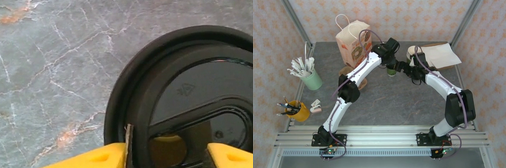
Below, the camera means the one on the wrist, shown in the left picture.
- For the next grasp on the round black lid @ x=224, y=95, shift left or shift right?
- The answer is right.
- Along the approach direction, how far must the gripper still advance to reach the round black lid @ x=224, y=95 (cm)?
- Still 2.0 cm.
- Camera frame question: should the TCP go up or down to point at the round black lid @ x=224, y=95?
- Direction: up.
